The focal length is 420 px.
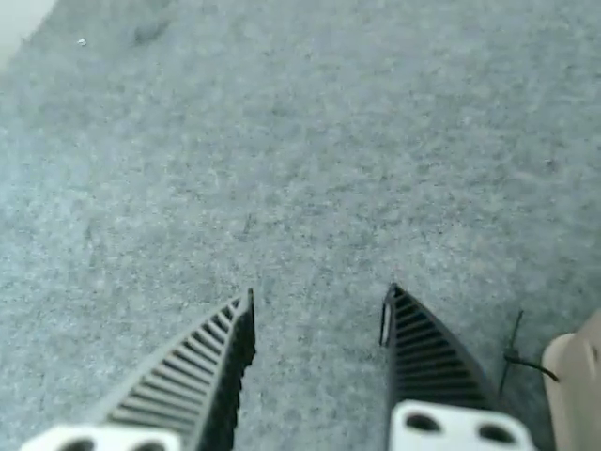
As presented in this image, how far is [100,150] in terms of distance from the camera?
321 mm

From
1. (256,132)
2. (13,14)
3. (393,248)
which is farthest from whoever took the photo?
(13,14)

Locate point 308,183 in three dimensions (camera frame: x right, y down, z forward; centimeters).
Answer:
(0.6, -2.7, 27.3)

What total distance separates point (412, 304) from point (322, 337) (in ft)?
0.368

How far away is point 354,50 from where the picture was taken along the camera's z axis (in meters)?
0.335

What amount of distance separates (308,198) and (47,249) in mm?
175

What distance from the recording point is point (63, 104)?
358 mm

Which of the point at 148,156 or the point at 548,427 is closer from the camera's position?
the point at 548,427

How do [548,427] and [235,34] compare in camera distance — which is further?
[235,34]

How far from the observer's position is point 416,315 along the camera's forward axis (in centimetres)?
11.0

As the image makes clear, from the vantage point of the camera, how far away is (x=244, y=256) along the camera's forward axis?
253 millimetres

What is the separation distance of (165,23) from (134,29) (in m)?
0.031

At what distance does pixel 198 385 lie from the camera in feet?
0.289

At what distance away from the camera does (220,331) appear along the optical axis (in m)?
0.106

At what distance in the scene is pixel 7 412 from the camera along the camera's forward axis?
22.6cm

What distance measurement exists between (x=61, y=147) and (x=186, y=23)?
160 mm

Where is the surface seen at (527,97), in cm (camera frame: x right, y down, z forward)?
(15.2, -8.5, 28.4)

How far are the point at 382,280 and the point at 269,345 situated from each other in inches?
2.76

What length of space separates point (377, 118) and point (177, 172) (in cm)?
14.3

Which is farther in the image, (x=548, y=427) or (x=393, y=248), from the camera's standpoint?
(x=393, y=248)

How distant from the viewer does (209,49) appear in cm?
36.6

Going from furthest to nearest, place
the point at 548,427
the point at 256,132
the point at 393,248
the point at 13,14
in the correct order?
the point at 13,14 > the point at 256,132 > the point at 393,248 > the point at 548,427

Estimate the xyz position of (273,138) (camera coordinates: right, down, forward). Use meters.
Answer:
(-0.017, -0.061, 0.299)
